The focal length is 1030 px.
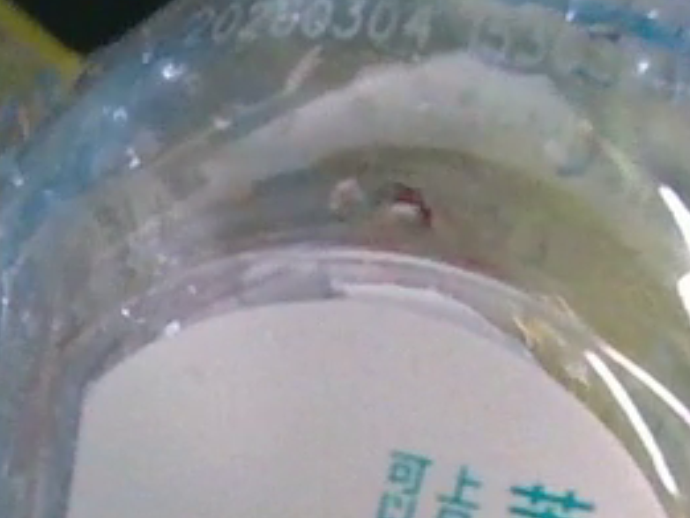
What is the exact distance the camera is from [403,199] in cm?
6.3

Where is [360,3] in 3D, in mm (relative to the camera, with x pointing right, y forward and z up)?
(1, 69, 16)

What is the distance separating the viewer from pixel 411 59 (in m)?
0.07

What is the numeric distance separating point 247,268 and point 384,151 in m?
0.01

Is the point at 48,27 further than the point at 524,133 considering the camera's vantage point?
Yes

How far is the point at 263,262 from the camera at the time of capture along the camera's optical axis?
60 millimetres

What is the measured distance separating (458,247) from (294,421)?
0.046 ft

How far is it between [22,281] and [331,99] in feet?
0.07

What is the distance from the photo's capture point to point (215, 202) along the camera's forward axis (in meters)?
0.06

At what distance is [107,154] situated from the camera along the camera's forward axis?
67 mm

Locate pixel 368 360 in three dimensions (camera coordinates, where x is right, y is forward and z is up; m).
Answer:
(0.001, 0.058, -0.006)

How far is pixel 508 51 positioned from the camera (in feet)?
0.22

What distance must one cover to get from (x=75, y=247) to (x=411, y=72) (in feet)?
0.08

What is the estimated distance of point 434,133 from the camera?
0.210ft

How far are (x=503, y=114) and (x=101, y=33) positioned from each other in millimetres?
102

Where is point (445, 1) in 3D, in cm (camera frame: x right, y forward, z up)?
(0.6, 6.9, 1.6)

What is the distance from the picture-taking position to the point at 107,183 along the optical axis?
6.5 centimetres

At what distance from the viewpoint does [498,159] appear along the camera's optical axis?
6.4 cm

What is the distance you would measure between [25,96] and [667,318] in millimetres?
213

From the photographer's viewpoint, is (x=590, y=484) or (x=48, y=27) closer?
(x=590, y=484)
